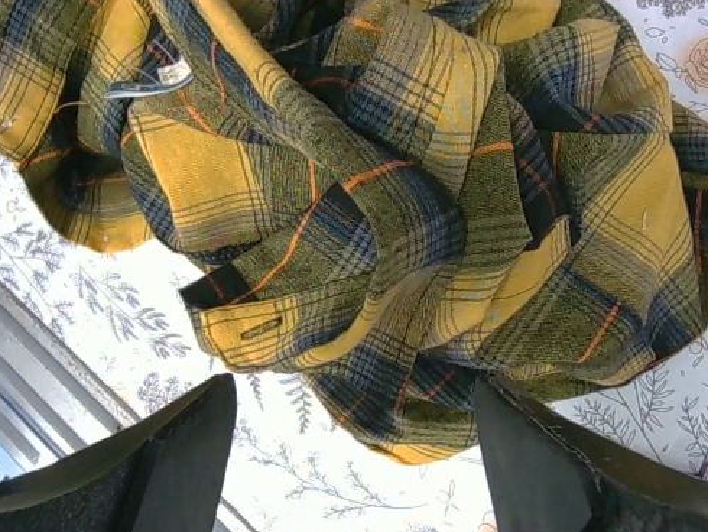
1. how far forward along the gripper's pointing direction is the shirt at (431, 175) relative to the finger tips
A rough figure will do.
~7 centimetres
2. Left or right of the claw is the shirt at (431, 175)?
right
